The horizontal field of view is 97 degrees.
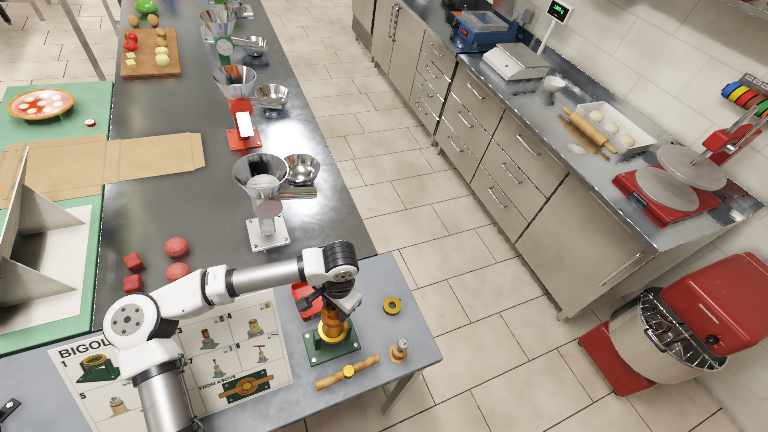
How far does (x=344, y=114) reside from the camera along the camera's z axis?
323.5 centimetres

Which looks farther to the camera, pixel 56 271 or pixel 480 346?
pixel 480 346

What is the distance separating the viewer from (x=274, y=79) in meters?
1.847

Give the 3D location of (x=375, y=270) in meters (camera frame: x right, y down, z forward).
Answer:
(-0.029, 0.188, 1.185)

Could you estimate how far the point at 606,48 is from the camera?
2136mm

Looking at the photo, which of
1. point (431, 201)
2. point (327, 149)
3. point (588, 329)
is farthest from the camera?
point (431, 201)

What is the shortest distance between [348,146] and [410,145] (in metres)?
0.562

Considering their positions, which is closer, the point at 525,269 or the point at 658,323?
the point at 658,323

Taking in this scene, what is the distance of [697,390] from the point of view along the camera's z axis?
2012mm

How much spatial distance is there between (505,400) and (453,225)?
3.850 ft

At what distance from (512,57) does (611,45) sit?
1.881 feet

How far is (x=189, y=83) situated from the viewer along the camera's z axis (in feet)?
5.611

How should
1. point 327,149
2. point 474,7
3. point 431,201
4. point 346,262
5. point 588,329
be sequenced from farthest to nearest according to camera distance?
point 474,7 > point 431,201 > point 588,329 > point 327,149 > point 346,262

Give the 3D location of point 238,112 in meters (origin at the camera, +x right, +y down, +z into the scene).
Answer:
(-0.567, -0.403, 1.335)

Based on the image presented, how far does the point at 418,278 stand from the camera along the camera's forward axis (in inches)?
87.15

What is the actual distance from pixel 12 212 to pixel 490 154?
2268 millimetres

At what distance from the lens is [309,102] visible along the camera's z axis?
3.274 metres

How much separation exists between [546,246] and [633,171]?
0.595 m

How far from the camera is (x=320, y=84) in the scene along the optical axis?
3503 millimetres

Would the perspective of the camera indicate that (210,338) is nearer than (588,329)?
Yes

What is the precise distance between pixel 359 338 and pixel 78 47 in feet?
13.594

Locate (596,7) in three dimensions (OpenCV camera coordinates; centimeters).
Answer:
(132.7, -130.2, 213.9)

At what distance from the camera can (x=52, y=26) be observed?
3447mm
